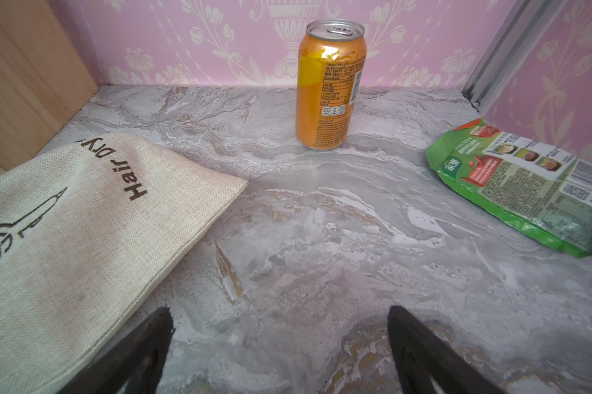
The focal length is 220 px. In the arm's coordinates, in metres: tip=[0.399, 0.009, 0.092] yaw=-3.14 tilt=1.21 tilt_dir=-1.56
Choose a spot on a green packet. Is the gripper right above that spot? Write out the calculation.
Green packet: at (520, 177)
Going straight down, the gripper lands at: (279, 354)
Error right in the picture: about 0.237 m
Error up in the picture: about 0.133 m
Picture right, in the arm's axes = (cos(yaw), sin(yaw)) = (cos(-3.14), sin(-3.14)) = (-1.000, -0.002)
Picture up, in the arm's axes = (-sin(yaw), cos(yaw)) = (0.002, -1.000)
Move = error right * picture right + error up * picture up = 0.237 * (-1.000, -0.002) + 0.133 * (0.002, -1.000) = (-0.237, -0.133) m
Target = tip + move = (0.399, 0.009) + (-0.237, -0.133) = (0.162, -0.124) m
Distance to move = sqrt((-0.237)^2 + (-0.133)^2) = 0.272 m
Lined up (within 0.02 m)? 0.272 >= 0.02, so no
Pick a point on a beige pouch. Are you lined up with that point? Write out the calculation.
Beige pouch: at (79, 229)
Going straight down, the gripper lands at: (279, 354)
Error right in the picture: about -0.122 m
Error up in the picture: about 0.048 m
Picture right, in the arm's axes = (cos(yaw), sin(yaw)) = (cos(-3.14), sin(-3.14)) = (-1.000, -0.002)
Picture up, in the arm's axes = (-sin(yaw), cos(yaw)) = (0.002, -1.000)
Move = error right * picture right + error up * picture up = -0.122 * (-1.000, -0.002) + 0.048 * (0.002, -1.000) = (0.122, -0.048) m
Target = tip + move = (0.399, 0.009) + (0.122, -0.048) = (0.521, -0.039) m
Distance to move = sqrt(0.122^2 + (-0.048)^2) = 0.131 m
Lined up (within 0.02 m)? 0.131 >= 0.02, so no
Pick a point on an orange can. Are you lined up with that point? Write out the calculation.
Orange can: at (332, 54)
Going straight down, the gripper lands at: (279, 354)
Error right in the picture: about 0.047 m
Error up in the picture: about 0.190 m
Picture right, in the arm's axes = (cos(yaw), sin(yaw)) = (cos(-3.14), sin(-3.14)) = (-1.000, -0.002)
Picture up, in the arm's axes = (-sin(yaw), cos(yaw)) = (0.002, -1.000)
Move = error right * picture right + error up * picture up = 0.047 * (-1.000, -0.002) + 0.190 * (0.002, -1.000) = (-0.047, -0.190) m
Target = tip + move = (0.399, 0.009) + (-0.047, -0.190) = (0.352, -0.181) m
Distance to move = sqrt((-0.047)^2 + (-0.190)^2) = 0.196 m
Lined up (within 0.02 m)? 0.196 >= 0.02, so no
